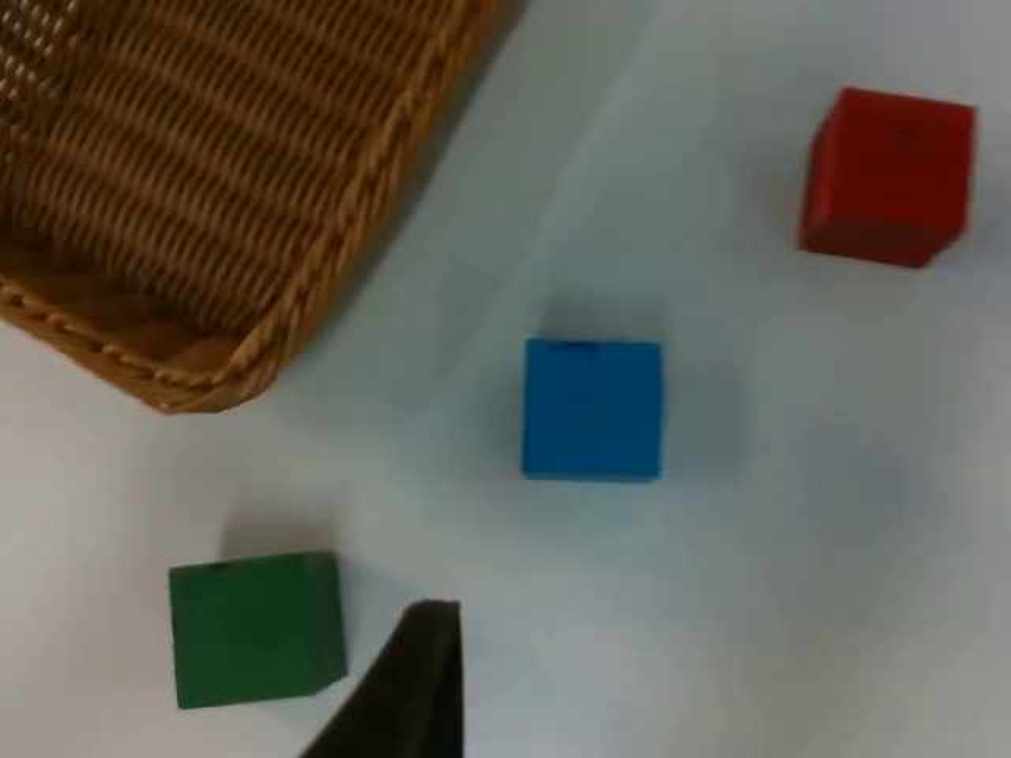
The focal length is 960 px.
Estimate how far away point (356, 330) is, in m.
0.40
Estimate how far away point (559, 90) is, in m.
0.41
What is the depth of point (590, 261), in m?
0.40
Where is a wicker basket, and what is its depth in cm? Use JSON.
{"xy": [209, 157], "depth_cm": 40.8}
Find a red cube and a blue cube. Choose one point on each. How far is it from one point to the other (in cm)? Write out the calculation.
Red cube: at (890, 174), depth ≈ 35.0 cm
Blue cube: at (594, 394), depth ≈ 34.4 cm
Difference in the image plane ≈ 13.3 cm
Depth difference = 35.0 − 34.4 = 0.6 cm
Distance = √(difference in the image plane² + depth difference²) = √(13.3² + 0.6²) = 13.3 cm
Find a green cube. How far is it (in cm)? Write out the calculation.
Location: (258, 627)
Edge pixels: (174, 637), (341, 621)
Apparent span = √((341 − 174)² + (637 − 621)²) = 168 px
Real span ≈ 6.2 cm
Distance from the camera = focal length × real span / apparent span = 960 × 6.2 / 168 = 35.4 cm
